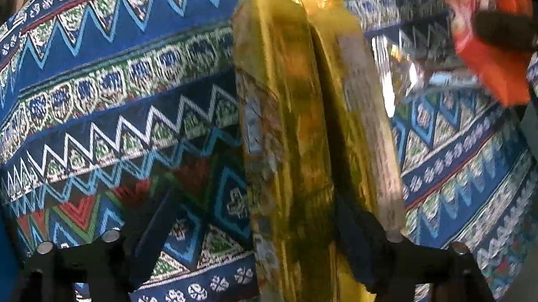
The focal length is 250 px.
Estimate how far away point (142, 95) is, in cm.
12.5
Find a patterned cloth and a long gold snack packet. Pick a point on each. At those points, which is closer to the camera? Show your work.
Patterned cloth: pixel (106, 86), depth ≈ 12.1 cm
Long gold snack packet: pixel (287, 161), depth ≈ 9.0 cm
Compare the depths: 9.0 < 12.1
Closer: long gold snack packet
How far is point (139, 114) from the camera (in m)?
0.123
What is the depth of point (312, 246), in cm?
9.0
